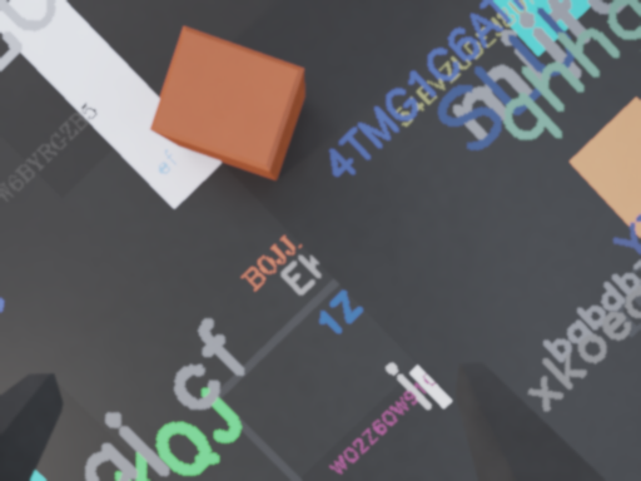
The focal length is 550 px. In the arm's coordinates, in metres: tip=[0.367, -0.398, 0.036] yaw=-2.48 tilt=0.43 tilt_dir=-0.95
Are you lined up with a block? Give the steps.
Block: pixel (229, 103)
Going straight down, the gripper lands at: (282, 302)
Offset right in the image ≈ -0.010 m
Offset up in the image ≈ 0.055 m
Image right, in the arm's axes = (cos(yaw), sin(yaw)) = (cos(-2.48), sin(-2.48)) = (-0.789, -0.614)
Image up, in the arm's axes = (-sin(yaw), cos(yaw)) = (0.614, -0.789)
Move = offset right × image right + offset up × image up = -0.010 × (-0.789, -0.614) + 0.055 × (0.614, -0.789) = (0.042, -0.037) m
Target = tip + move = (0.367, -0.398) + (0.042, -0.037) = (0.409, -0.435) m
Length of the move = √(0.042² + (-0.037)²) = 0.056 m
Lined up (within 0.02 m)? 0.056 ≥ 0.02, so no
